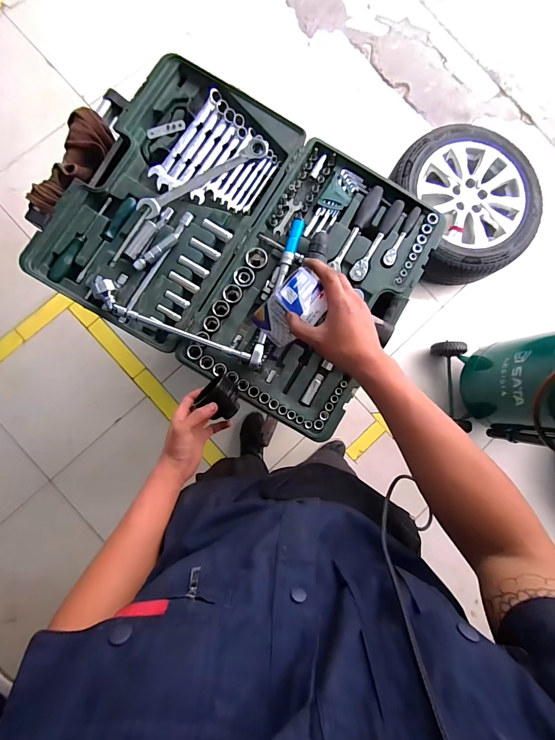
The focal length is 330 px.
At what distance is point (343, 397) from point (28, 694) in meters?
0.54

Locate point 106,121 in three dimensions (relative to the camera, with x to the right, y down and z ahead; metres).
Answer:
(-0.373, -0.540, 0.728)

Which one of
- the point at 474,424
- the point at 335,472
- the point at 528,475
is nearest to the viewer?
the point at 335,472

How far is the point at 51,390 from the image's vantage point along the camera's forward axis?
1.44m

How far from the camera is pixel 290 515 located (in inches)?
13.89

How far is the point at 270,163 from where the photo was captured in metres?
0.69

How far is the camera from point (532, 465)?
1.59 metres

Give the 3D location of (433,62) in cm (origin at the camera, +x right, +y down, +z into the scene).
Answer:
(77.3, -152.2, 165.4)

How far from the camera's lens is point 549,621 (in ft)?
0.86

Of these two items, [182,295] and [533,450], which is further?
[533,450]

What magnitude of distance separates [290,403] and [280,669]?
44.1 centimetres

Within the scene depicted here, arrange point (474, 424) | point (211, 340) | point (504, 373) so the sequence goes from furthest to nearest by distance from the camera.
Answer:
point (474, 424), point (504, 373), point (211, 340)

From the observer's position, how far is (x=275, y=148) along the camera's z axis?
27.20 inches

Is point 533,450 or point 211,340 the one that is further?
point 533,450

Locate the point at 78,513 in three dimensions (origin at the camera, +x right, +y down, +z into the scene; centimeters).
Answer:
(-84.9, 61.4, 143.0)

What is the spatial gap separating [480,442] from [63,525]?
1839 millimetres

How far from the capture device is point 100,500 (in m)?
1.43

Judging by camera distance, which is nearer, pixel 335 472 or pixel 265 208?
pixel 335 472

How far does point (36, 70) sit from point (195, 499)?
6.746 ft

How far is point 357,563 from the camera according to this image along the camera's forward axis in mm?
358

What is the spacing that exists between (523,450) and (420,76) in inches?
74.65

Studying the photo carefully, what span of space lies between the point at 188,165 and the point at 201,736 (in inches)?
31.56

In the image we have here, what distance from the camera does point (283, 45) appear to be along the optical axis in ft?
5.33
